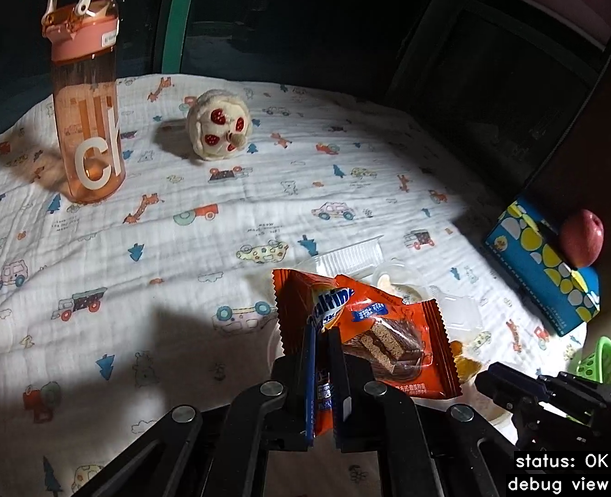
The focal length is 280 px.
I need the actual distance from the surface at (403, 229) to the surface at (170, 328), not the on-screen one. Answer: 292 millimeters
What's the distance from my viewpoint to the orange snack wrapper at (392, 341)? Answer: 133 millimeters
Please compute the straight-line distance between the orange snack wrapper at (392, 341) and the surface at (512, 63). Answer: 747 millimeters
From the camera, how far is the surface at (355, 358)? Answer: 95 millimeters
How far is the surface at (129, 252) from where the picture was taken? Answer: 222 millimeters
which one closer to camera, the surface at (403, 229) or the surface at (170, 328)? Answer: The surface at (170, 328)
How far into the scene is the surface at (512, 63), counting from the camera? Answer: 437 millimeters
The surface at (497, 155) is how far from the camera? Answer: 557 millimeters
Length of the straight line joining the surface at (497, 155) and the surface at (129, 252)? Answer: 754 millimeters
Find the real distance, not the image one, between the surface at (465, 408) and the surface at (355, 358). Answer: 44 millimeters
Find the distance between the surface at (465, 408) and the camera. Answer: 60 millimeters
